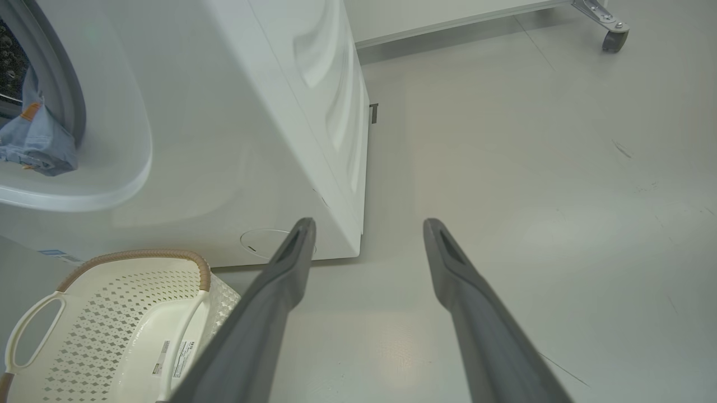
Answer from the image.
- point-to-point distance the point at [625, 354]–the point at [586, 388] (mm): 65
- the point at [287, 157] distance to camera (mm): 266
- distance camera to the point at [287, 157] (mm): 266
